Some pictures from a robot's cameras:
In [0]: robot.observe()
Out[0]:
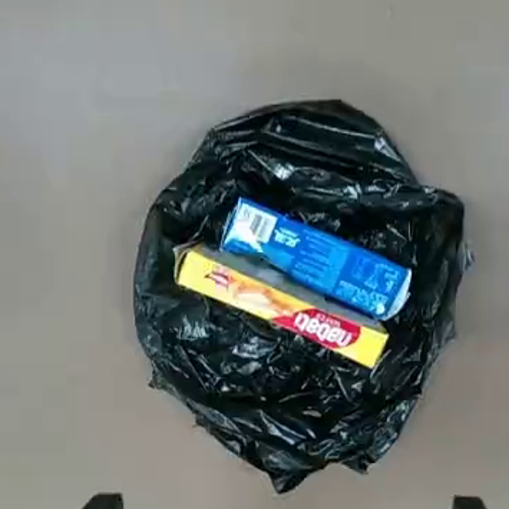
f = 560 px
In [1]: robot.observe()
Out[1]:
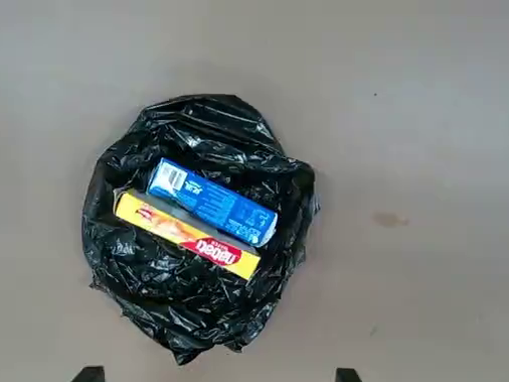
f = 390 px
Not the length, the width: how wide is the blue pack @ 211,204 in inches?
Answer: 2.0 in.
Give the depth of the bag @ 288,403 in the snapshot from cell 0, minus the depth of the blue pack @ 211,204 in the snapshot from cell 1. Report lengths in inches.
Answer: 3.5 in.
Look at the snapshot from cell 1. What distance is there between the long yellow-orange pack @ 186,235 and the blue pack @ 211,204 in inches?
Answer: 2.3 in.
